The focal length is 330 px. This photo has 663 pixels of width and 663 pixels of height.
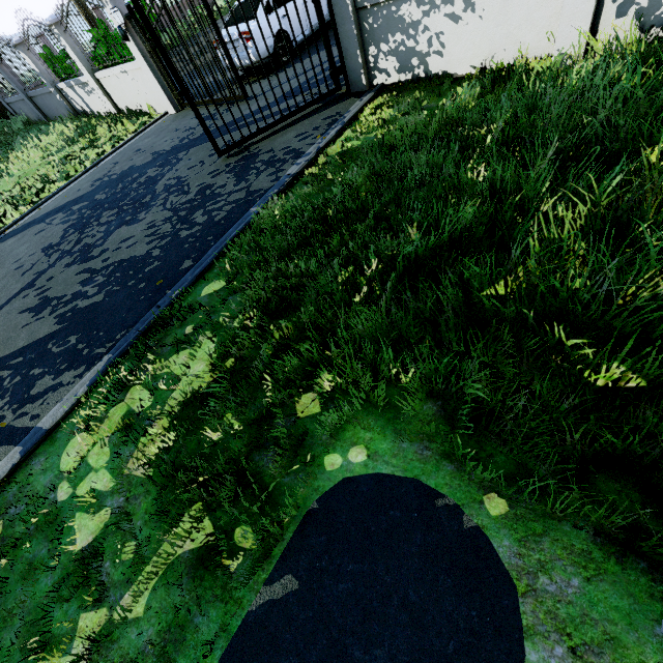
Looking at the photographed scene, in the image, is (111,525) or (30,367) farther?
(30,367)

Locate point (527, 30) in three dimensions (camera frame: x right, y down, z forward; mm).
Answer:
(2651, -4064, 4477)

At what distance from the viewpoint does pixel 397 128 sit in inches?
188

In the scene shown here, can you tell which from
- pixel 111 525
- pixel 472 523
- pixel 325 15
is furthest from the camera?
pixel 325 15

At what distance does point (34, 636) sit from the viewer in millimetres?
2137

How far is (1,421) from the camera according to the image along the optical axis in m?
3.64

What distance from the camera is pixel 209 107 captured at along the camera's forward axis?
8648mm

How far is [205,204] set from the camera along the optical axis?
5301 mm

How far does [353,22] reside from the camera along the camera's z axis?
538 centimetres

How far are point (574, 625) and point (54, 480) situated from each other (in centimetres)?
380

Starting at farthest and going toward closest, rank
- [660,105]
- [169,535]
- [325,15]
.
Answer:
[325,15], [660,105], [169,535]

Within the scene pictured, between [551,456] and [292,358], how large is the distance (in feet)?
5.99

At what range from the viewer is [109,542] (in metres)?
2.38

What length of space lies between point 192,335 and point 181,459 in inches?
53.5

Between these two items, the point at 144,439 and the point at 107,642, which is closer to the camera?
the point at 107,642

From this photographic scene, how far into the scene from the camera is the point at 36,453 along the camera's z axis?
321 cm

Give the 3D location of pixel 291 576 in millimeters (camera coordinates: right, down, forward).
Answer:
(-230, 1412, 1911)

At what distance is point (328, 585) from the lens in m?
1.84

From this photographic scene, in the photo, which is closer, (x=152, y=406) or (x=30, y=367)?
(x=152, y=406)

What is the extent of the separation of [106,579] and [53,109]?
18418 millimetres

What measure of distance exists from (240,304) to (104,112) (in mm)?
12941

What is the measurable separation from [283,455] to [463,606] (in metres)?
1.27

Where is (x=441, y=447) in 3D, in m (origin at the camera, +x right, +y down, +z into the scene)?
(0.70, 0.73, 2.10)
